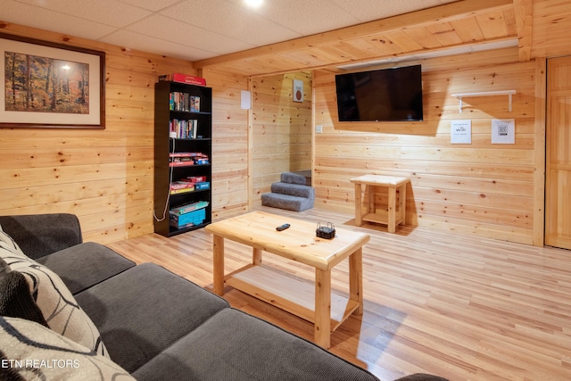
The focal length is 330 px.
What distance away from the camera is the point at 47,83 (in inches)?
124

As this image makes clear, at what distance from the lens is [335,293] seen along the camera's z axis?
2543mm

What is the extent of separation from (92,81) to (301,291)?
10.00ft

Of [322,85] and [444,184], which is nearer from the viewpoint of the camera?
[444,184]

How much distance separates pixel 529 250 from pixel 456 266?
3.65ft

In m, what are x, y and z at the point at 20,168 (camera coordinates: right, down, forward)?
(-2.48, -0.21, 3.08)

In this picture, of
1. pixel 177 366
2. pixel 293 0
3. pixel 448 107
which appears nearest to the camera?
pixel 177 366

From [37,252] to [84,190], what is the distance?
1663 millimetres

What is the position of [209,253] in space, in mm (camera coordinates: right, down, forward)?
(-800, 664, 3447)

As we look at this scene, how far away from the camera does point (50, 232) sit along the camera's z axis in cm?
210

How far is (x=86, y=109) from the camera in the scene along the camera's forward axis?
3.44 m

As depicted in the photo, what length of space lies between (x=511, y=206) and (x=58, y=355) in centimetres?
446

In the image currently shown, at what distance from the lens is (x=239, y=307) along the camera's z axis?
237 centimetres

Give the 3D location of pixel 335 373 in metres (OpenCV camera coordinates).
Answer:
(0.16, 0.58, 1.04)

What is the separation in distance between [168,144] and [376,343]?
10.1 ft

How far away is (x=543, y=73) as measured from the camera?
11.6 feet

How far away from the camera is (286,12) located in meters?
2.64

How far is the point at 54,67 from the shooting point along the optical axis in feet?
10.4

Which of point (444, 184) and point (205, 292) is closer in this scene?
point (205, 292)

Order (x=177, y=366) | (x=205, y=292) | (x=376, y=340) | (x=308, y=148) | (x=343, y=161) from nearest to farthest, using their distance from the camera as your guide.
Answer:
(x=177, y=366)
(x=205, y=292)
(x=376, y=340)
(x=343, y=161)
(x=308, y=148)

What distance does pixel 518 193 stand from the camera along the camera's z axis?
149 inches

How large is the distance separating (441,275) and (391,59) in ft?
8.97

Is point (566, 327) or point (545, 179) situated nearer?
point (566, 327)
